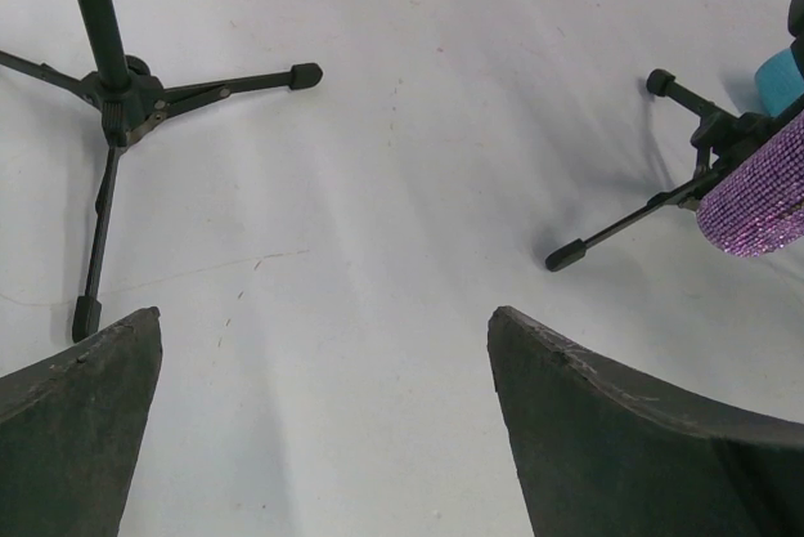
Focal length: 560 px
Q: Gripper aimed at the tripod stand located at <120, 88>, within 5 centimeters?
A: No.
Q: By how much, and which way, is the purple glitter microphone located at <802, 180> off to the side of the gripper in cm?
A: Right 19.1 centimeters.
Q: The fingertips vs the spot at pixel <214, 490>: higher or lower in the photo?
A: Higher.
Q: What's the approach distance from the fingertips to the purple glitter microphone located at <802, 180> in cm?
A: About 8.2 centimeters.
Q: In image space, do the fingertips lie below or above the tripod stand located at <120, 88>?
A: Below.
